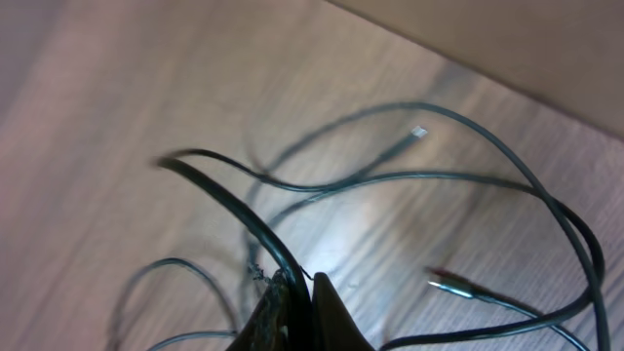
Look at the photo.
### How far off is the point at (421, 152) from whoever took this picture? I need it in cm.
23.9 centimeters

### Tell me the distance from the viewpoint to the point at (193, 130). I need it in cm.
28.7 centimeters

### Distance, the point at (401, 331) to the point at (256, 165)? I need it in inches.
6.8 inches

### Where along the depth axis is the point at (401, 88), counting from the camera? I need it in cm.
24.6 centimeters

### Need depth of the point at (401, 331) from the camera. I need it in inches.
9.2 inches

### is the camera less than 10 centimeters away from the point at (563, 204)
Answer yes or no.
No

